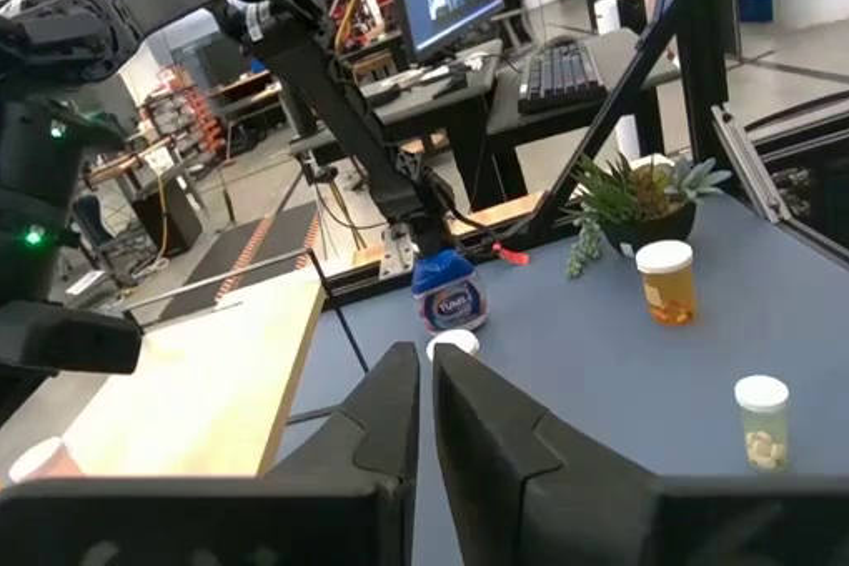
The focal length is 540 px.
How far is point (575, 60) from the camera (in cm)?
115.3
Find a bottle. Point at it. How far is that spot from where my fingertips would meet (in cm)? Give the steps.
Where the fingertips would meet: at (426, 365), depth: about 11.0 cm
Bottle: at (446, 285), depth: about 56.9 cm
Ahead = object depth - fingertip depth = 56.9 - 11.0 = 45.9 cm
Right of the fingertips: about 6.4 cm
Down from the fingertips: about -0.4 cm
Distance = sqrt(ahead^2 + right^2 + down^2) = sqrt(45.9^2 + 6.4^2 + (-0.4)^2) = 46.3 cm
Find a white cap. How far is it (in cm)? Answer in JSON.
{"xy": [761, 392], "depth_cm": 32.1}
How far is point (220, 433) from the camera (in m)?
0.34
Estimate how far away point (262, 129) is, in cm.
460.2
